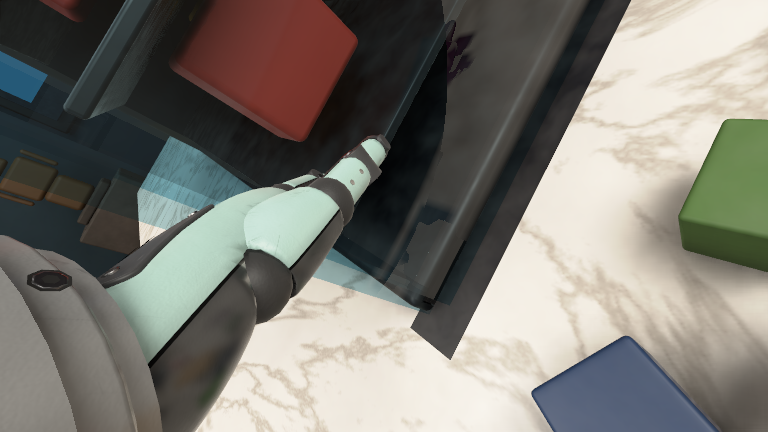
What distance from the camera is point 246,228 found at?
0.079 meters

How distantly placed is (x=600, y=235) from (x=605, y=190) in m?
0.041

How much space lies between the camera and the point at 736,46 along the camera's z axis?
0.249m

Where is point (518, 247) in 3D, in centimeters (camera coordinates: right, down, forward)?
(12.7, 3.0, 30.3)

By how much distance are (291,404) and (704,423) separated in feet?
1.385

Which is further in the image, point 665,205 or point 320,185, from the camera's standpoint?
point 665,205

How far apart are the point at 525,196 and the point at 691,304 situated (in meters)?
0.146

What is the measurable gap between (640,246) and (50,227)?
4612mm

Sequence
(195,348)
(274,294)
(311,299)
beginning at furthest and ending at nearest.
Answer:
1. (311,299)
2. (274,294)
3. (195,348)

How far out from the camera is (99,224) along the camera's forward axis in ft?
9.567

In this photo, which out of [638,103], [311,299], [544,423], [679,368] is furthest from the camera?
[311,299]

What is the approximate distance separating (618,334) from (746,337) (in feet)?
0.206

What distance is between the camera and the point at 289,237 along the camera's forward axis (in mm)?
81

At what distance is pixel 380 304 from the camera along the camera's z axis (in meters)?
0.389

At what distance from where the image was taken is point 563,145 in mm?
312

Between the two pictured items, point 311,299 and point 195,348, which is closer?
point 195,348

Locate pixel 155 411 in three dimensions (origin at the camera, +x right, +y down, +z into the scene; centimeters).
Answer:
(-3.0, 2.6, 4.3)

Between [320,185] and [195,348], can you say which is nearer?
[195,348]

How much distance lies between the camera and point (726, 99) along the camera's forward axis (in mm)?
241

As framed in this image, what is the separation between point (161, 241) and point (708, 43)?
39.8 cm

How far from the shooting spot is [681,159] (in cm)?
24.5

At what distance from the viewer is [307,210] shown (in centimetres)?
9.0

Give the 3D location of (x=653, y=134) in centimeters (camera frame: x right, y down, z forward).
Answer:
(22.3, -6.7, 26.4)
